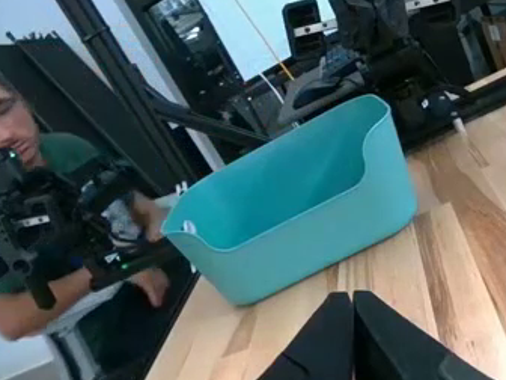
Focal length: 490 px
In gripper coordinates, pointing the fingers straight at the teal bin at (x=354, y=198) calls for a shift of 33mm to the right and 86mm down.
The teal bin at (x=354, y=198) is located 364mm from the end effector's fingertips.
